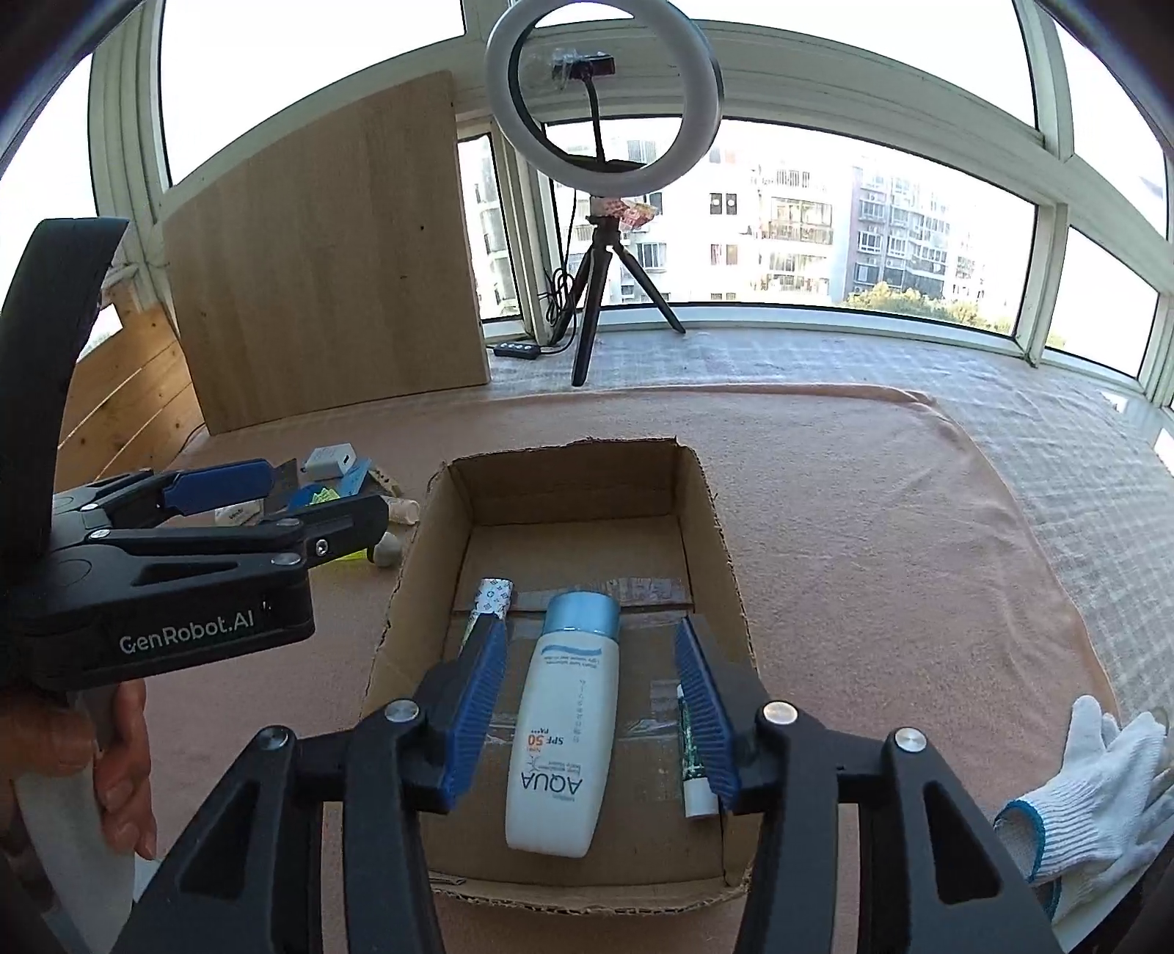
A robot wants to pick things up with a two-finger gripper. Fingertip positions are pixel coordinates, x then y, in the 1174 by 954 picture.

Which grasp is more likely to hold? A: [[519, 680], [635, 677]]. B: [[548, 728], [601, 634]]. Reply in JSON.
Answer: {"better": "A", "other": "too_narrow"}

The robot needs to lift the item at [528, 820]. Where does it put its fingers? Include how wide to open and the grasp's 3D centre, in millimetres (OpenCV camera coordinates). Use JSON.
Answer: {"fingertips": [[517, 673], [638, 751]], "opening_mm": 81, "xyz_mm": [-8, 107, 222]}

